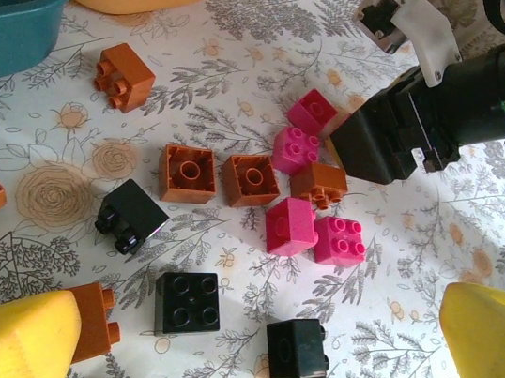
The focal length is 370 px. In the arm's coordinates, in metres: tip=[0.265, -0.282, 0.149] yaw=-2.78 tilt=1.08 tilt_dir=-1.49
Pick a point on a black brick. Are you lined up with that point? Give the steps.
Black brick: pixel (187, 301)
Spot straight below the gripper: (146, 354)
Gap right in the picture ≈ 0.014 m
Gap up in the picture ≈ 0.025 m
Picture right, in the arm's axes = (cos(yaw), sin(yaw)) = (cos(-2.78), sin(-2.78)) = (-0.935, -0.354)
Picture up, in the arm's axes = (-sin(yaw), cos(yaw)) = (0.354, -0.935)
Move = gap right * picture right + gap up * picture up = 0.014 * (-0.935, -0.354) + 0.025 * (0.354, -0.935) = (-0.004, -0.028) m
Target = tip + move = (0.265, -0.282) + (-0.004, -0.028) = (0.261, -0.310) m
Length of the move = sqrt((-0.004)^2 + (-0.028)^2) = 0.028 m
Lined up (within 0.02 m)? 0.028 >= 0.02, so no
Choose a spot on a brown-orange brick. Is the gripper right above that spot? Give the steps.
Brown-orange brick: pixel (189, 172)
Spot straight below the gripper: (146, 354)
Gap right in the picture ≈ 0.008 m
Gap up in the picture ≈ 0.105 m
Picture right, in the arm's axes = (cos(yaw), sin(yaw)) = (cos(-2.78), sin(-2.78)) = (-0.935, -0.354)
Picture up, in the arm's axes = (-sin(yaw), cos(yaw)) = (0.354, -0.935)
Move = gap right * picture right + gap up * picture up = 0.008 * (-0.935, -0.354) + 0.105 * (0.354, -0.935) = (0.030, -0.101) m
Target = tip + move = (0.265, -0.282) + (0.030, -0.101) = (0.295, -0.383) m
Length of the move = sqrt(0.030^2 + (-0.101)^2) = 0.105 m
Lined up (within 0.02 m)? 0.105 >= 0.02, so no
